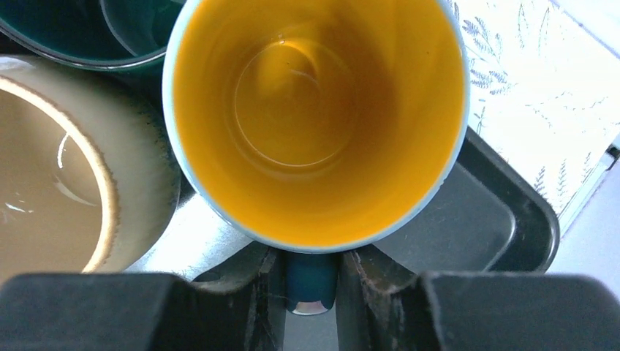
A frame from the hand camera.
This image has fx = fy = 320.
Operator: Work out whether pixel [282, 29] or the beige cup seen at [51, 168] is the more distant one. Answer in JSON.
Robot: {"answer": "beige cup seen at [51, 168]"}
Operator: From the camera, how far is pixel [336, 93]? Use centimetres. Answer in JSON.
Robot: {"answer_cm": 14.7}
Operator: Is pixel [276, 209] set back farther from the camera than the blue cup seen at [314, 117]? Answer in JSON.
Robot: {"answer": false}
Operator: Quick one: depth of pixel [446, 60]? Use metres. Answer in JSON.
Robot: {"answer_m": 0.093}
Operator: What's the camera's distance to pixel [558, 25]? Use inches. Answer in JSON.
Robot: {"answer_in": 8.2}
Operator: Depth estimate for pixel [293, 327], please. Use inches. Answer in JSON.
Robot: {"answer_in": 9.0}
